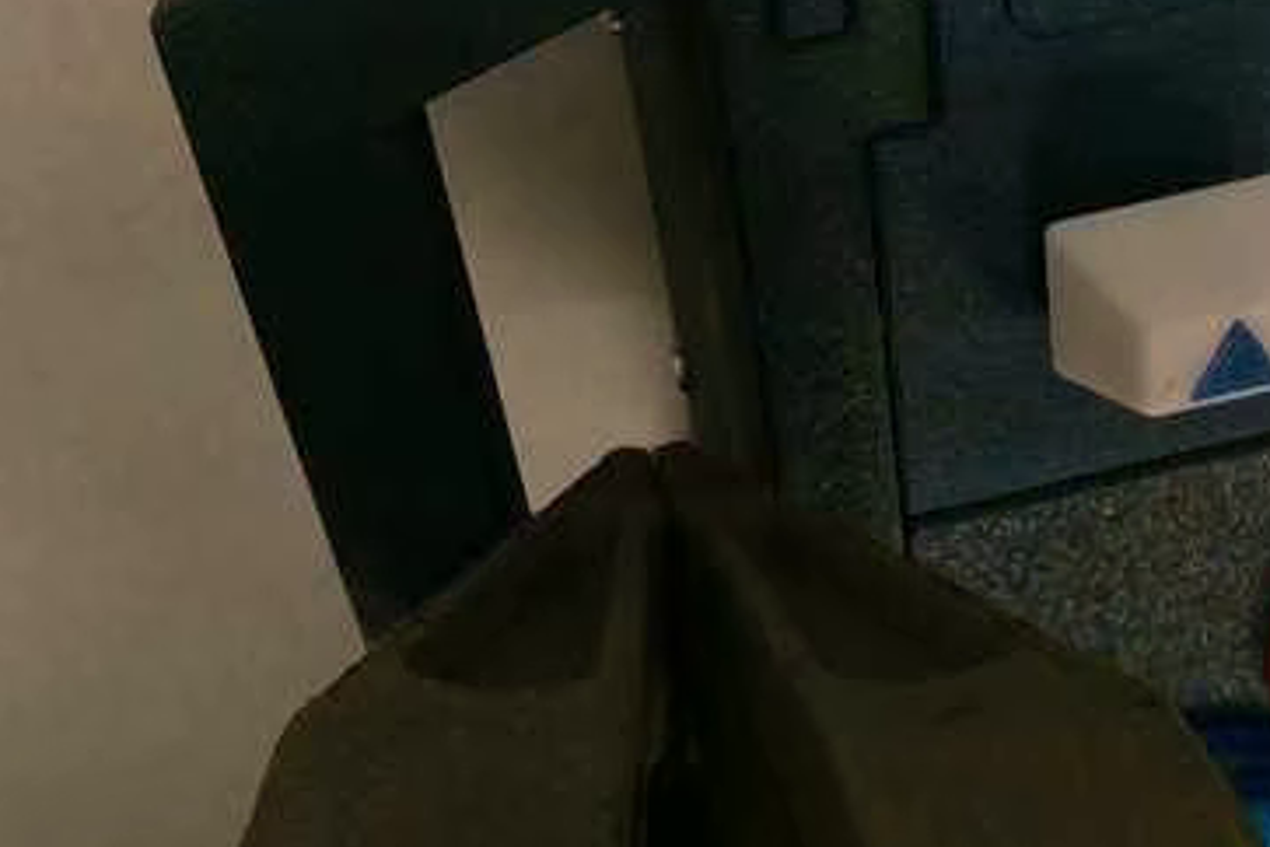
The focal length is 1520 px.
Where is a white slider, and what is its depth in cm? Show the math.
Pixel: (1187, 295)
Edges: (1162, 196), (1209, 407)
Size in pixels = sqrt((1209 - 1162)^2 + (407 - 196)^2) = 216 px
Physical size ≈ 1.6 cm
Distance = focal length * physical size / size in pixels = 1520 * 1.6 / 216 = 11.3 cm
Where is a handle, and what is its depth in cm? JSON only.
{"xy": [386, 92], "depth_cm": 10.6}
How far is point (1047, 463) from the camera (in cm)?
12.8
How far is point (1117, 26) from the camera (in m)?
0.11
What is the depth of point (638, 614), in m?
0.10
